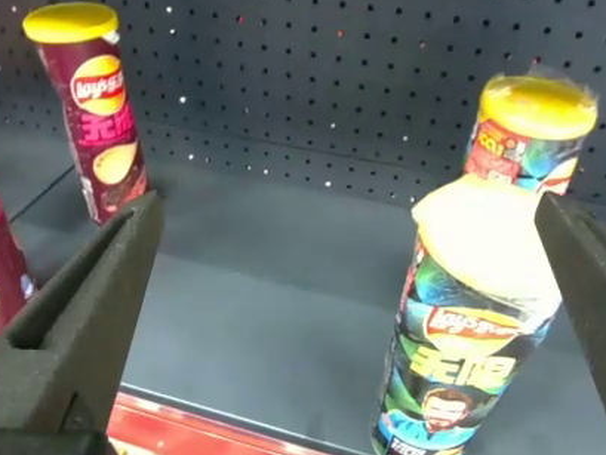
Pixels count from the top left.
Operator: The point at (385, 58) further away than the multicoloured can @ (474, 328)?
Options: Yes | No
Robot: Yes
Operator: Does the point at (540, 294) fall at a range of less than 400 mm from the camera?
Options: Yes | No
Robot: Yes
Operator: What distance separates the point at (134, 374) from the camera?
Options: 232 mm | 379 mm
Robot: 379 mm
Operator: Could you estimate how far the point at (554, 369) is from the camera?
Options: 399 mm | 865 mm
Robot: 399 mm
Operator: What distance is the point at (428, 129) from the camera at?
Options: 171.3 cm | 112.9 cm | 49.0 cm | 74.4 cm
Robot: 49.0 cm
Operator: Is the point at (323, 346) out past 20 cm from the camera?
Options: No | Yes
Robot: Yes
